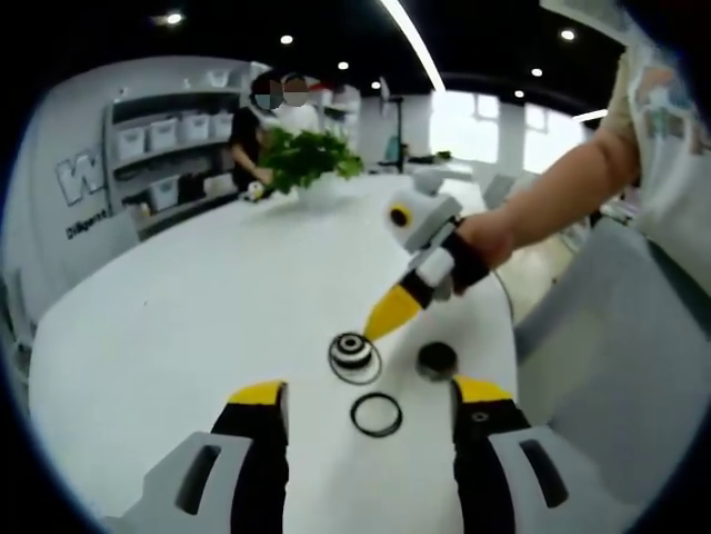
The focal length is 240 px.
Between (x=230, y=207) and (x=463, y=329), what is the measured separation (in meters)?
1.10

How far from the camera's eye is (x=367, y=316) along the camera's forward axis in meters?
0.30

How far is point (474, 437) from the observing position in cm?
6.1

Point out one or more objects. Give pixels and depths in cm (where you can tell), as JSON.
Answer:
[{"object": "person", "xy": [261, 134]}, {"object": "table", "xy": [256, 323], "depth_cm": 29.1}]

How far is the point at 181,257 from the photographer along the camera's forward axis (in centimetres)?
49.2

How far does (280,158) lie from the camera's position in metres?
0.67

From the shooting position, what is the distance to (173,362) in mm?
212

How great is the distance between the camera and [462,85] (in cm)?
346.5

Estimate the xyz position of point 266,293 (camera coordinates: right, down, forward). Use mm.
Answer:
(-155, 32, 352)

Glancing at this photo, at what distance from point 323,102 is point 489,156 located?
335.8 centimetres

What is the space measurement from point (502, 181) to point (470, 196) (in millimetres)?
196

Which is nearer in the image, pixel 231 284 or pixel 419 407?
pixel 419 407

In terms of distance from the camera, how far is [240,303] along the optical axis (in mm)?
328

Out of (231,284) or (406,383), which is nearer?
(406,383)

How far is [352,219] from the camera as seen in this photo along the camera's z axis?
0.67 meters

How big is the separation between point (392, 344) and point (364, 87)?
5695 mm

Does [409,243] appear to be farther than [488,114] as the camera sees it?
No

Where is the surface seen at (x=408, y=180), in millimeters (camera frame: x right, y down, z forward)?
(294, -608, 1457)
